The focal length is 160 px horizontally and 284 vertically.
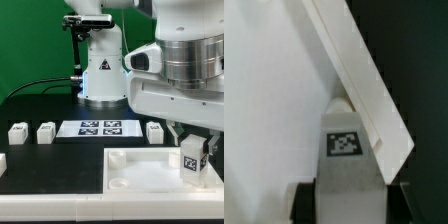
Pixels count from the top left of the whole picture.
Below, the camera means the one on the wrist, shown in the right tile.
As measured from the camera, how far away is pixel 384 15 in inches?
6.30

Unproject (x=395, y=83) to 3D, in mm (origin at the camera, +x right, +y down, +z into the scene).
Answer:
(60, -16, 164)

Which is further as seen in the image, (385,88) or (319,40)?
(319,40)

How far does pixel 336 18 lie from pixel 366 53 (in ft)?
0.10

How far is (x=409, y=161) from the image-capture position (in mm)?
170

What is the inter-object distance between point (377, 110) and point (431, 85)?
0.07 m

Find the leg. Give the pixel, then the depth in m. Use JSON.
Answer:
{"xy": [340, 105], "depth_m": 0.150}

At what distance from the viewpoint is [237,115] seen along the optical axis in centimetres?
16.7

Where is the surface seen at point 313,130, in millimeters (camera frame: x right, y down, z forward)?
(-26, 12, 168)

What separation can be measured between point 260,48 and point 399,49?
0.14m

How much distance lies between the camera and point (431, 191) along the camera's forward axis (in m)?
0.17

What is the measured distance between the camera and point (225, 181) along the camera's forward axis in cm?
17.3

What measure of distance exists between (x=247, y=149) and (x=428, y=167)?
0.637ft

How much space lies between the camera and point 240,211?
175mm

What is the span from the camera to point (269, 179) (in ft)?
0.56

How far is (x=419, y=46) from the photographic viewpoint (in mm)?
162

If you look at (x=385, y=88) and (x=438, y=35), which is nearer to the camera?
(x=385, y=88)
